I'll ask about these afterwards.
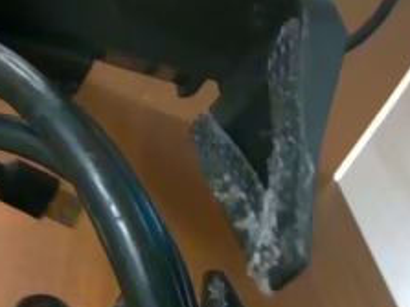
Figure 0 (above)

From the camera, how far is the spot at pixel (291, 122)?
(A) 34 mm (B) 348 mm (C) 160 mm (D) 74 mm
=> C
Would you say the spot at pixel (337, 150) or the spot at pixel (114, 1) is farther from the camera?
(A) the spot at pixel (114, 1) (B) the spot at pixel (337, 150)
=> B
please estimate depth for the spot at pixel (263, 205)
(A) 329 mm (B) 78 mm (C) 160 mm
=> C
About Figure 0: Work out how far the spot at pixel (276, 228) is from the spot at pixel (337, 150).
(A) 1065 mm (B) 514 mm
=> A
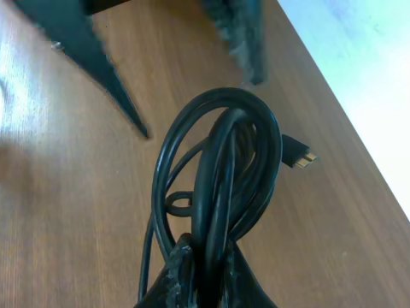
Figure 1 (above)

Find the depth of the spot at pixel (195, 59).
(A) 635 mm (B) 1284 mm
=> A
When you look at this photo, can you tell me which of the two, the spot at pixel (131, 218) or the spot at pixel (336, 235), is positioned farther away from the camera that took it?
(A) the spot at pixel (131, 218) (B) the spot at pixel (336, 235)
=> B
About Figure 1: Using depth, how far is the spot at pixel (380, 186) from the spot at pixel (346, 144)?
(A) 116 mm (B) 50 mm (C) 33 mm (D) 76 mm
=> A
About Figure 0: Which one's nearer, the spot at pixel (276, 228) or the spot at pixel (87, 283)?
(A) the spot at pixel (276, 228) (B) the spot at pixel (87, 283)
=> A
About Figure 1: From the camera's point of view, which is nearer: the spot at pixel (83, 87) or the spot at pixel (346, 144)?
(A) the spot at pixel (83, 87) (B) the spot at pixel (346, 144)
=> A
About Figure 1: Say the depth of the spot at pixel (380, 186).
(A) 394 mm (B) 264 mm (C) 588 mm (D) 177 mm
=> C
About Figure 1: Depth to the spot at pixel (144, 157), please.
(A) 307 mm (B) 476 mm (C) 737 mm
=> B
